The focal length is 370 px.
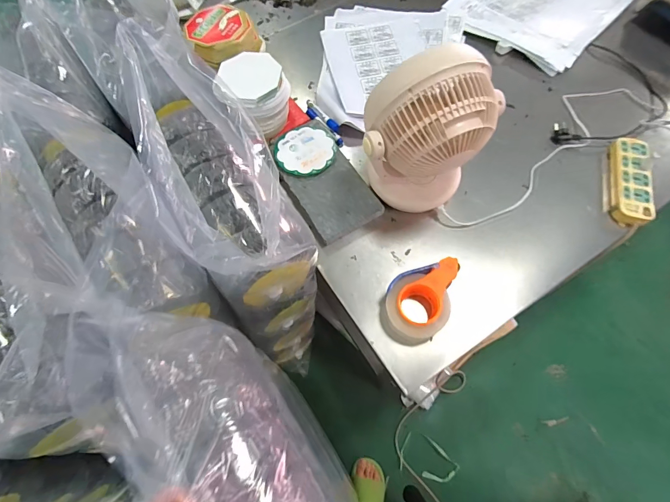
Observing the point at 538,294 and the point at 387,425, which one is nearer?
the point at 538,294

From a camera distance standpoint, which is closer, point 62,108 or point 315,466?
point 315,466

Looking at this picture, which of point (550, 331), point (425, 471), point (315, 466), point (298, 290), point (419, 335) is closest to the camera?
point (315, 466)

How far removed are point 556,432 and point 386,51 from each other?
4.404 feet

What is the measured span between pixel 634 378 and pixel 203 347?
155.4 centimetres

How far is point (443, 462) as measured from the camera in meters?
1.22

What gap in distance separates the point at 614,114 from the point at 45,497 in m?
1.52

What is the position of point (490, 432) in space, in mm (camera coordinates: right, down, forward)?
(530, 617, 1263)

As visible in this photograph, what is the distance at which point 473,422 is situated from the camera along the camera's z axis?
1.27 metres

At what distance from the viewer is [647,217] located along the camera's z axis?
783mm

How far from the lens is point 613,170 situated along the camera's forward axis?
840 millimetres

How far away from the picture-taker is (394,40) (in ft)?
3.43

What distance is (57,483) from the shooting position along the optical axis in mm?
765

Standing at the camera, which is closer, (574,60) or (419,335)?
(419,335)

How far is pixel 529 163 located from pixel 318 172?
49.4cm

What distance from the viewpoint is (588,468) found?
4.019ft

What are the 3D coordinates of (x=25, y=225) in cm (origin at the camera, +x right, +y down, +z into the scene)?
(-49.6, -4.1, 59.6)

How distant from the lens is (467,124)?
0.60 m

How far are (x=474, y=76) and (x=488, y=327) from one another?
480 millimetres

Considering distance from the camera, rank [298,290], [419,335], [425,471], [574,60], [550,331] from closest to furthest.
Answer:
[419,335] < [298,290] < [574,60] < [425,471] < [550,331]

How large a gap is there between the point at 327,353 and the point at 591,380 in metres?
0.97

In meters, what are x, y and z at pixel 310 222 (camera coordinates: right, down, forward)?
(-0.054, -0.062, 0.806)

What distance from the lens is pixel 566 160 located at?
34.60 inches
